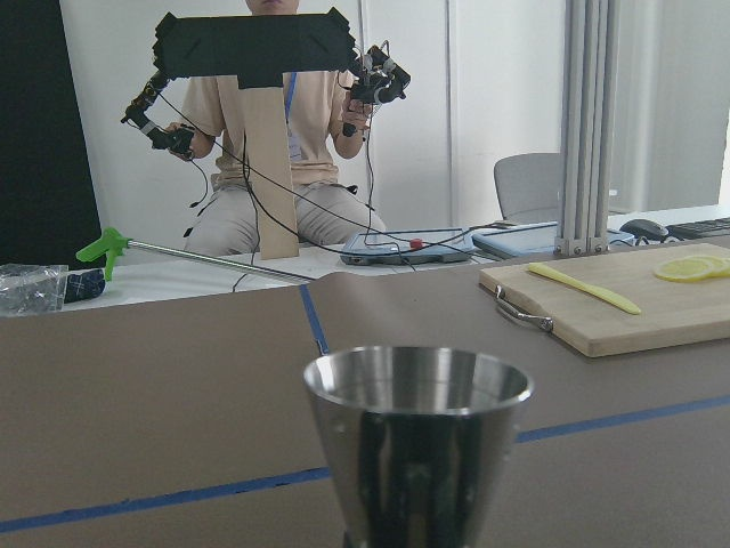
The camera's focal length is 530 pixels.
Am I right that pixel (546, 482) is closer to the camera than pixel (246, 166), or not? yes
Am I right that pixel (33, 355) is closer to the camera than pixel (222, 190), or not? yes
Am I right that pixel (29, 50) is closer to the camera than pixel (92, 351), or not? no
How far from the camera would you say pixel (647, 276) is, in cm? 58.9 cm
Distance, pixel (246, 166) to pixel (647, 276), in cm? 92.0 cm
